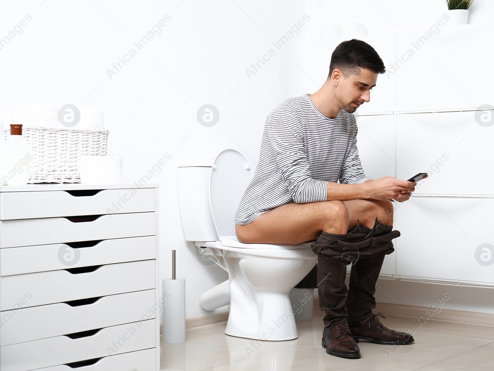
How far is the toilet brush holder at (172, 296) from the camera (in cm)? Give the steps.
Edges: (174, 250), (173, 343)
Physical span ≈ 36.3 cm
Span in the image = sqrt((174 - 173)^2 + (343 - 250)^2) = 93 px
Focal length ≈ 540 px
Depth = focal length * physical span / span in the image = 540 * 36.3 / 93 = 210.8 cm
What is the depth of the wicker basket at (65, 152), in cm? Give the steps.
Edges: (22, 133), (108, 133)
Physical span ≈ 25.9 cm
Span in the image = 108 - 22 = 86 px
Depth = focal length * physical span / span in the image = 540 * 25.9 / 86 = 162.6 cm
